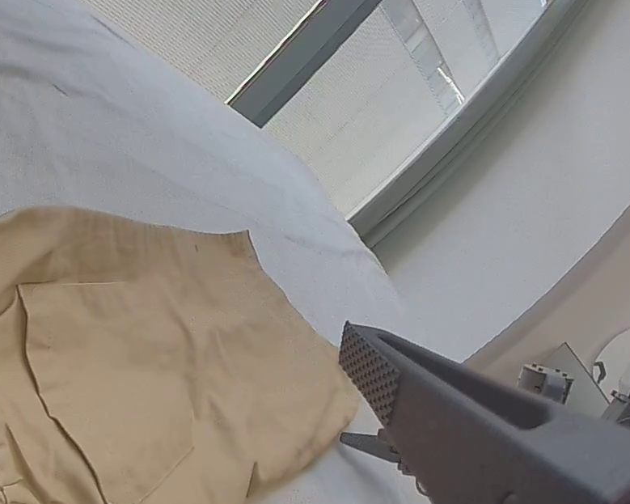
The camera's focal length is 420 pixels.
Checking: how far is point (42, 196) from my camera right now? 291 millimetres.
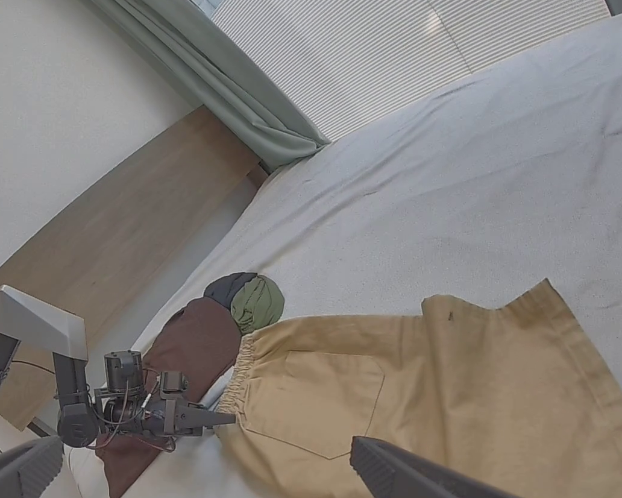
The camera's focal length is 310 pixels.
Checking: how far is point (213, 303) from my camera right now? 644 millimetres.
